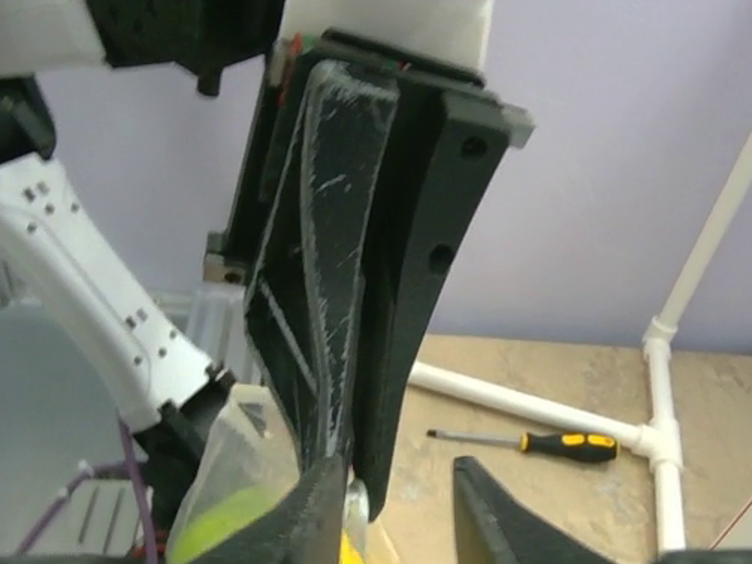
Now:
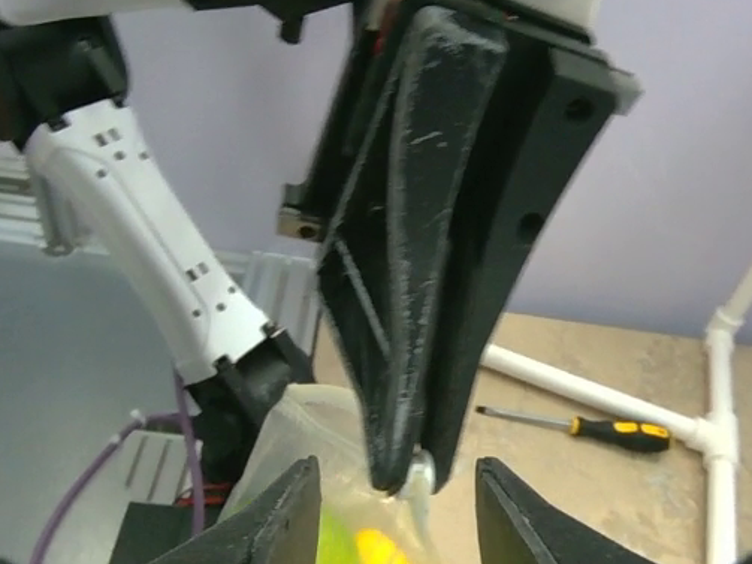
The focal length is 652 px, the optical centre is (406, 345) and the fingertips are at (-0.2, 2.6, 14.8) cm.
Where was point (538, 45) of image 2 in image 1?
[431, 91]
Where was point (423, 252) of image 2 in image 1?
[339, 289]
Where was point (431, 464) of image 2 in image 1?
[365, 493]
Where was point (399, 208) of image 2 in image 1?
[312, 250]
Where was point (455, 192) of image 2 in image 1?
[364, 231]
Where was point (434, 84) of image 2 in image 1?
[334, 133]
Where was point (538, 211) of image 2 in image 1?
[447, 243]
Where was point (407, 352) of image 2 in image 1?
[331, 386]
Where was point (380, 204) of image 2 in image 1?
[298, 246]
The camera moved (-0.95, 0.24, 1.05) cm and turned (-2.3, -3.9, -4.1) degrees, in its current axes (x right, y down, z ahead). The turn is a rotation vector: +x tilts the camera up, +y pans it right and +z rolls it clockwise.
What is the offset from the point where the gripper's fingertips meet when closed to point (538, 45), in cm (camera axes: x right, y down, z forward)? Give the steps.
Same point in image 1: (431, 91)
Lens distortion: small
Without the rotation = (431, 91) rotated by (2.3, 3.9, 4.1) degrees = (496, 63)
Parallax in x = 496 - 538 = -42 px
Pixels from centre = 496 - 406 = 90 px
Depth = (focal length · move right - pixels from centre · move ahead) / parallax = (652 · (-0.95) - 90 · 1.05) / (-42) = (-619.4 - 94.5) / (-42) = -713.9 / (-42) = 17.0 cm
Right of the camera = (x - centre x) · depth / focal length = (538 - 406) · 17.0 / 652 = 3.4 cm
Down from the camera = (y - centre y) · depth / focal length = (45 - 345) · 17.0 / 652 = -7.8 cm
From the fingertips = (right, down, depth) - fingertips = (3.4, -7.8, 17.0) - (-0.2, 2.6, 14.8) = (3.6, -10.4, 2.2) cm
If I closed now, would that point be between the fingertips? no
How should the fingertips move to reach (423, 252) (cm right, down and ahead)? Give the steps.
Same point in image 1: (339, 289)
Lens distortion: small
Without the rotation = (339, 289) rotated by (2.3, 3.9, 4.1) degrees = (388, 260)
Parallax in x = 388 - 423 = -35 px
Pixels from centre = 388 - 406 = -18 px
Depth = (focal length · move right - pixels from centre · move ahead) / parallax = (652 · (-0.95) - (-18) · 1.05) / (-35) = (-619.4 - (-18.9)) / (-35) = -600.5 / (-35) = 17.2 cm
Right of the camera = (x - centre x) · depth / focal length = (423 - 406) · 17.2 / 652 = 0.4 cm
Down from the camera = (y - centre y) · depth / focal length = (252 - 345) · 17.2 / 652 = -2.5 cm
From the fingertips = (right, down, depth) - fingertips = (0.4, -2.5, 17.2) - (-0.2, 2.6, 14.8) = (0.6, -5.1, 2.4) cm
If I closed now, would that point be between the fingertips? no
